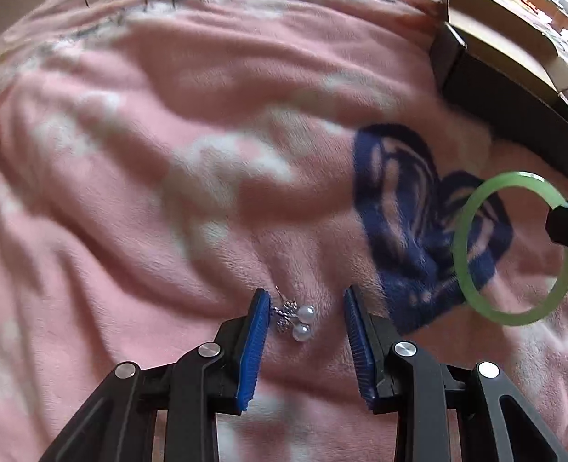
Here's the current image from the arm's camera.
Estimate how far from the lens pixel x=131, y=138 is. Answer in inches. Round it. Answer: 5 in.
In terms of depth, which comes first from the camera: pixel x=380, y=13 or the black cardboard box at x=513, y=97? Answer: The black cardboard box at x=513, y=97.
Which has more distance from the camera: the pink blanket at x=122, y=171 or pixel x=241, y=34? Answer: Pixel x=241, y=34.
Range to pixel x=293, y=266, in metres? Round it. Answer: 0.13 m.
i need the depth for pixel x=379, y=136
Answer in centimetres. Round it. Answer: 14 cm.
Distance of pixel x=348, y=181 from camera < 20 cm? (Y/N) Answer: Y.
